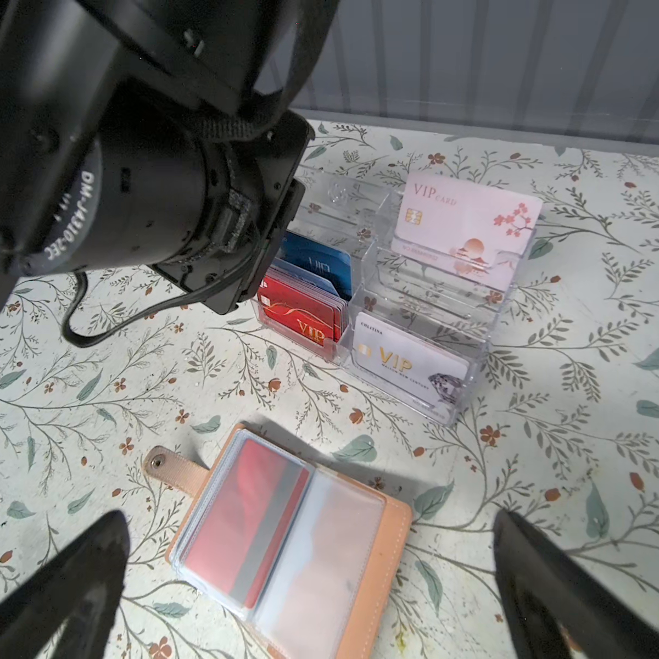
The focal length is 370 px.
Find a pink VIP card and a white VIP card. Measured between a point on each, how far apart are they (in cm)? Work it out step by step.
Pink VIP card: pixel (469, 221), depth ~ 24.4 cm
White VIP card: pixel (414, 364), depth ~ 26.9 cm
Gap across the image ~ 9.6 cm
Depth gap = 26.9 - 24.4 = 2.5 cm
Straight-line distance = sqrt(gap across the image**2 + depth gap**2) = sqrt(9.6**2 + 2.5**2) = 9.9 cm
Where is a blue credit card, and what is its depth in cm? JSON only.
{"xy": [304, 252], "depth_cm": 31.3}
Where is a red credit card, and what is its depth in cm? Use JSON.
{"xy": [296, 305], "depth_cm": 31.4}
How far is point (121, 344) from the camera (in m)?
0.393
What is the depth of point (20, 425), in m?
0.371
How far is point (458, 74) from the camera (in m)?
0.427
